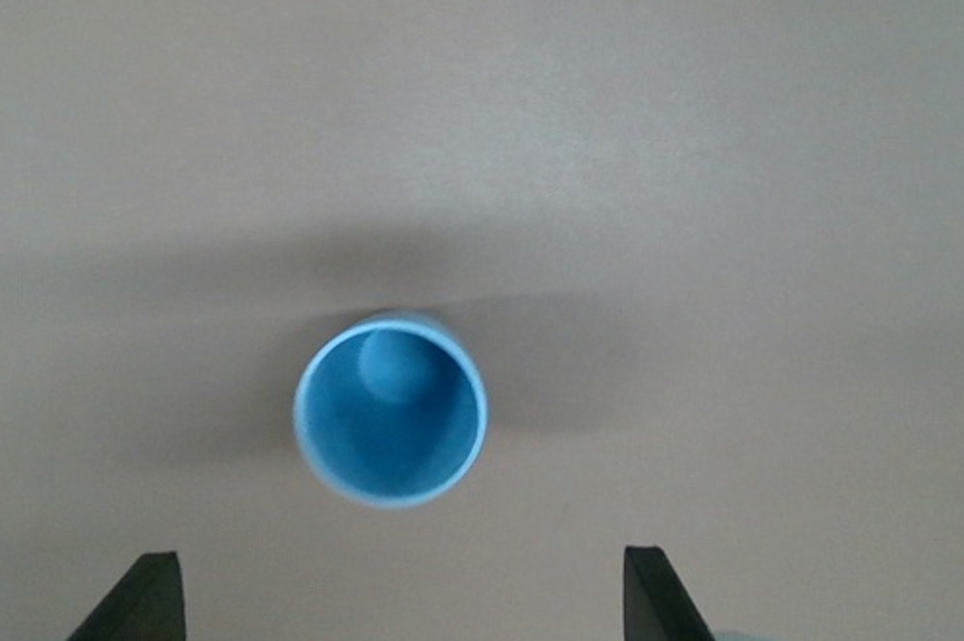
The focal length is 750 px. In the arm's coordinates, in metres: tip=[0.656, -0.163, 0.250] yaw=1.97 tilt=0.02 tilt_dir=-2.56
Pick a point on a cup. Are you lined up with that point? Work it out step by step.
Cup: pixel (391, 402)
Spot straight below the gripper: (431, 354)
Gap right in the picture ≈ -0.022 m
Gap up in the picture ≈ -0.027 m
Picture right, in the arm's axes = (cos(yaw), sin(yaw)) = (cos(1.97), sin(1.97)) = (-0.389, 0.921)
Picture up, in the arm's axes = (-sin(yaw), cos(yaw)) = (-0.921, -0.389)
Move = gap right · picture right + gap up · picture up = -0.022 · (-0.389, 0.921) + (-0.027) · (-0.921, -0.389) = (0.033, -0.010) m
Target = tip + move = (0.656, -0.163) + (0.033, -0.010) = (0.689, -0.173) m
Length of the move = √(0.033² + (-0.010)²) = 0.034 m
Lined up (within 0.02 m)? 0.034 ≥ 0.02, so no
